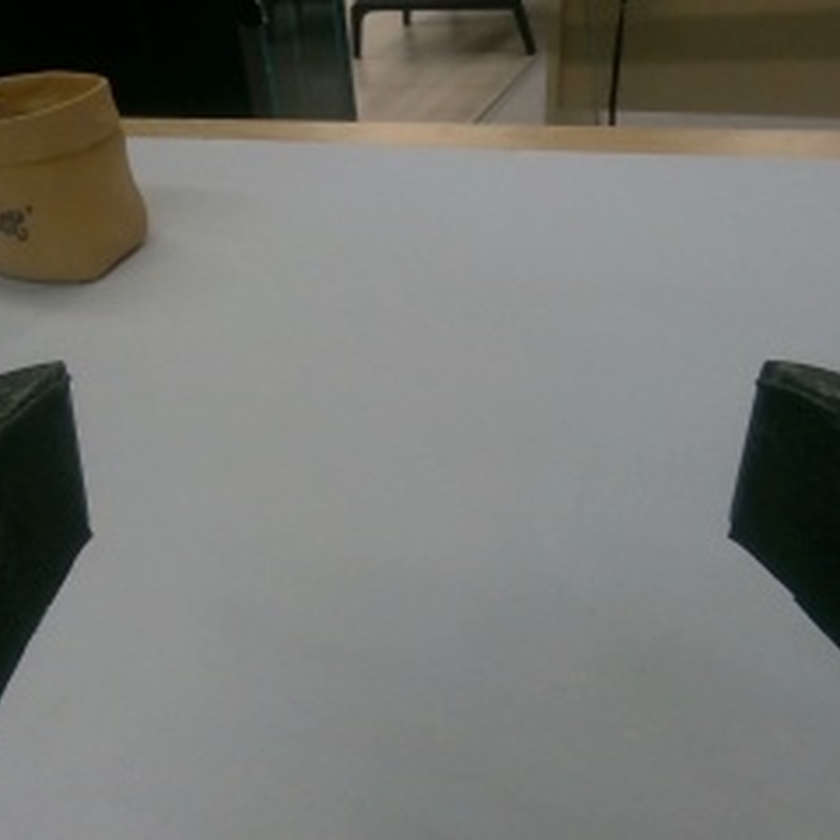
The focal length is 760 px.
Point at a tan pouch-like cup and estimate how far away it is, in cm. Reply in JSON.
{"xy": [50, 204], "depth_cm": 32.9}
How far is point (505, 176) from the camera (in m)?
0.396
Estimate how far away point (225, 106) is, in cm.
159.9
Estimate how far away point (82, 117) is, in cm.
31.9
